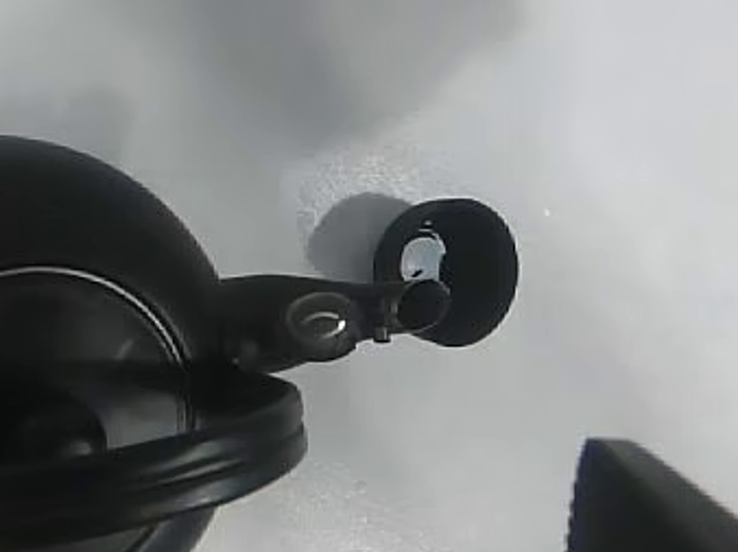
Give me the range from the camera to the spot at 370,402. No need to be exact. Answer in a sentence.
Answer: The spot at 370,402 has a depth from the camera of 0.37 metres.
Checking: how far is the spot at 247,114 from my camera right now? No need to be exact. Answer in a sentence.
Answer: Relative to the camera, the spot at 247,114 sits at a depth of 0.35 metres.
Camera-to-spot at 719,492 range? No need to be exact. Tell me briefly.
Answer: The spot at 719,492 is at a depth of 0.46 metres.
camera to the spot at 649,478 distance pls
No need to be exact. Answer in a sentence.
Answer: Along the camera's viewing axis, the spot at 649,478 is 0.11 metres out.
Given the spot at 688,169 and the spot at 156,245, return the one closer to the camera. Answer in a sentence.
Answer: Checking the spot at 688,169 against the spot at 156,245, the one with less depth is the spot at 156,245.
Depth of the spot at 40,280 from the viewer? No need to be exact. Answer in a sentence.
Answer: In camera coordinates, the spot at 40,280 has a depth of 0.23 metres.
